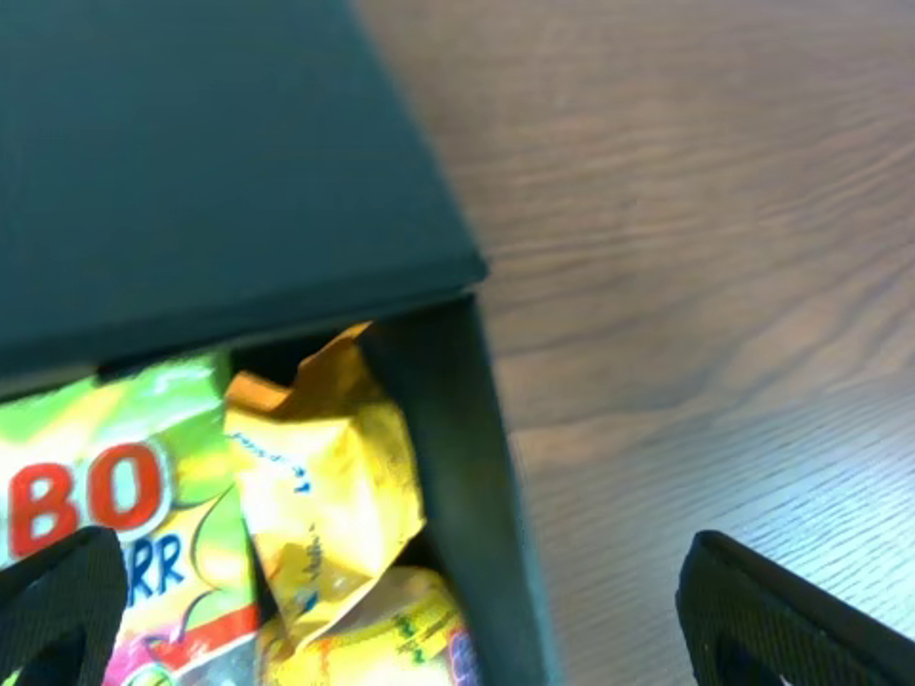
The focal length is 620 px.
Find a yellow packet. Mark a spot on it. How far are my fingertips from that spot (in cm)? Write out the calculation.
Where the fingertips would meet: pixel (390, 563), depth ≈ 9.5 cm
Yellow packet: pixel (319, 435), depth ≈ 14.7 cm
Ahead = object depth − fingertip depth = 14.7 − 9.5 = 5.2 cm
Right of the fingertips ≈ -1.7 cm
Down from the fingertips ≈ -1.2 cm
Straight-line distance = √(ahead² + right² + down²) = √(5.2² + (-1.7)² + (-1.2)²) = 5.6 cm
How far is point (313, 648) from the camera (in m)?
0.143
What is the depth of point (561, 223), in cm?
24.1
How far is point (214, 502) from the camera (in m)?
0.159
